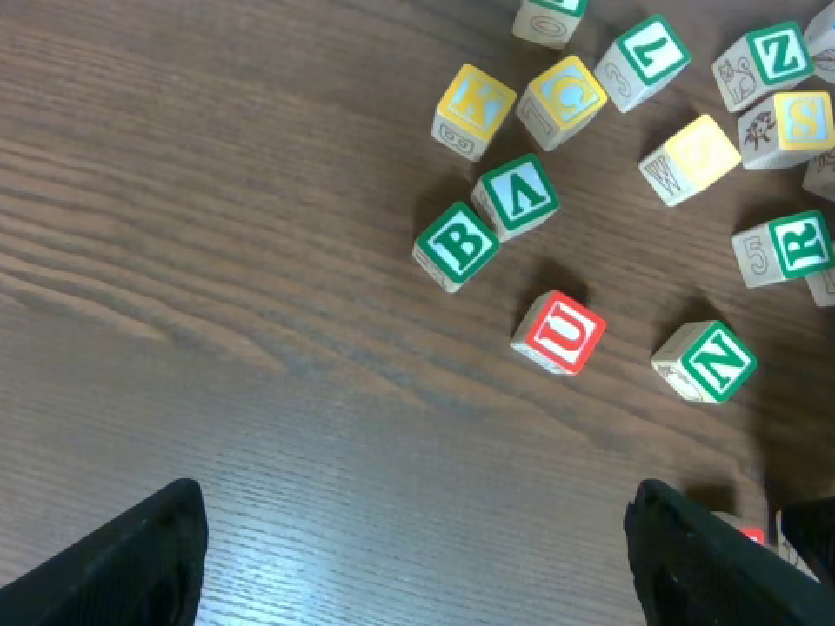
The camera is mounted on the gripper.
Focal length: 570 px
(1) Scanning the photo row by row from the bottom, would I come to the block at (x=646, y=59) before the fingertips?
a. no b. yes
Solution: a
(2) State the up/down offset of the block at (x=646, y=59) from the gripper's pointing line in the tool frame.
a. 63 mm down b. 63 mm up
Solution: b
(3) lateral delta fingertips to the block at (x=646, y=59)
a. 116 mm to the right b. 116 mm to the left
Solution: a
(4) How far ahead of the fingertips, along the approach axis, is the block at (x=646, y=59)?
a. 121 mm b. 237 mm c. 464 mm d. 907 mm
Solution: b
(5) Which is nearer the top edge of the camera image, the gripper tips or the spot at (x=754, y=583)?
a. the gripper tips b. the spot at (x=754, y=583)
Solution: a
